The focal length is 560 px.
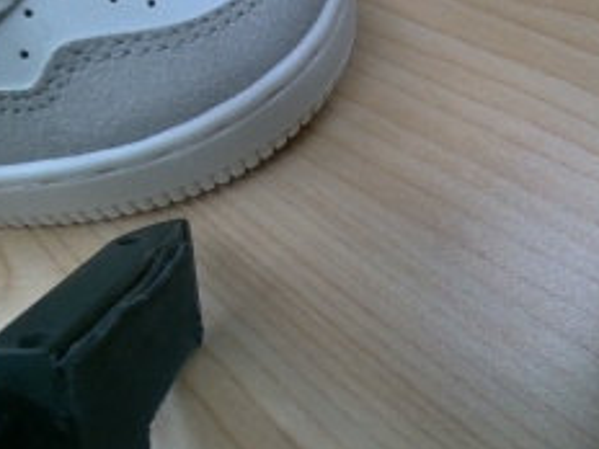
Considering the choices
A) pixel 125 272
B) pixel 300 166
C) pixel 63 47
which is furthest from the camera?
pixel 300 166

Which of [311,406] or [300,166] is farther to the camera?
[300,166]

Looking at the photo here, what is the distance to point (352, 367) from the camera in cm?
9.8

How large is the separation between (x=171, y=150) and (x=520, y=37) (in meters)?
0.084

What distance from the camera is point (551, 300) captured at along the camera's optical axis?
0.320ft

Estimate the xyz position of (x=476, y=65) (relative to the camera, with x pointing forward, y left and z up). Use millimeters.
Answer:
(124, -41, 37)

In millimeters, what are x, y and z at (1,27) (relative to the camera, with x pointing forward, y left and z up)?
(91, 44, 30)

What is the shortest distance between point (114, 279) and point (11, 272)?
56mm

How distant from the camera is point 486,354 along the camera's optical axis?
0.312 feet

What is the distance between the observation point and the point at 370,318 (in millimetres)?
101

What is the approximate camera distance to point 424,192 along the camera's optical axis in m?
0.111

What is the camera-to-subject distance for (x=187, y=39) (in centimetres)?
9.7

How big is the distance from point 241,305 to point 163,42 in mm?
47

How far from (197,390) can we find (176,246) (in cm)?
3.1

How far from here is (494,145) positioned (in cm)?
11.4

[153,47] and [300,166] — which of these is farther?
[300,166]

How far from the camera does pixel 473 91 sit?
0.121 m

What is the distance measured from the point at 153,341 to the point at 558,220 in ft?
0.251

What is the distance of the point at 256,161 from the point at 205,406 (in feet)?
0.152

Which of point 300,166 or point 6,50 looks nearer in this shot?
point 6,50

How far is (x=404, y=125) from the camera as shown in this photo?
0.391ft

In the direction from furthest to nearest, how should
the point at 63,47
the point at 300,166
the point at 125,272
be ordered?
the point at 300,166
the point at 63,47
the point at 125,272

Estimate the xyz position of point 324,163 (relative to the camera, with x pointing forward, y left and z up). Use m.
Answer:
(0.118, -0.005, 0.013)
